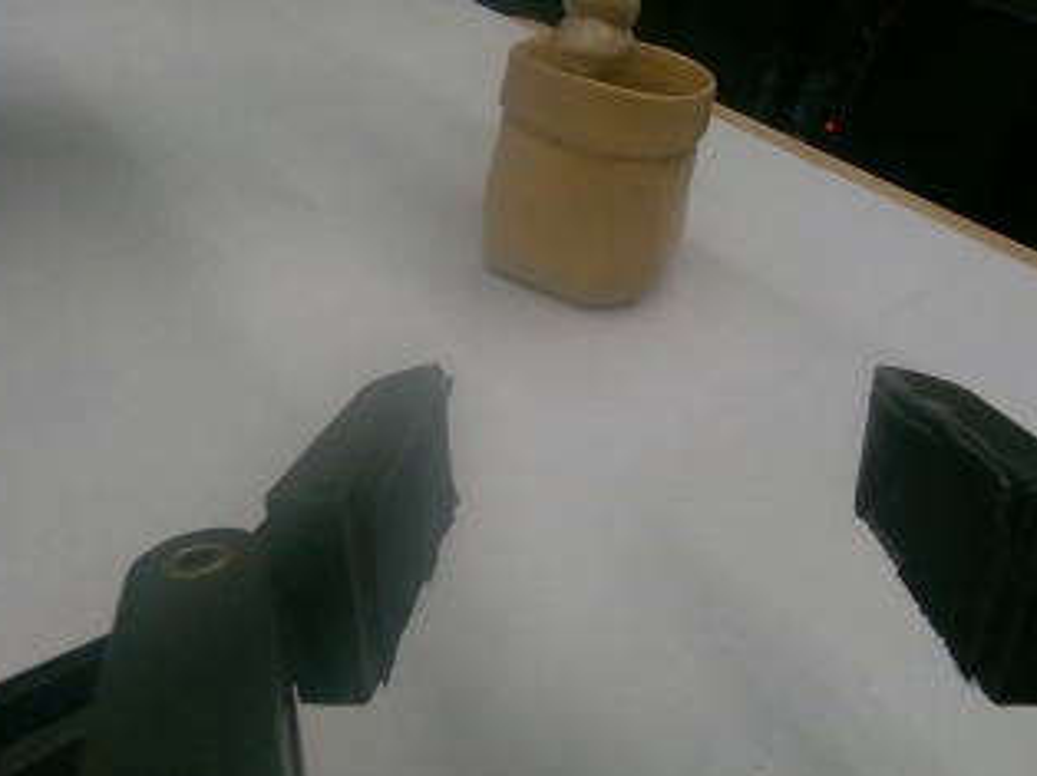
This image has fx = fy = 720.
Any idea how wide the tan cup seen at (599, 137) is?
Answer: 6.4 cm
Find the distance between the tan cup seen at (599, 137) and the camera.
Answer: 21.8 cm
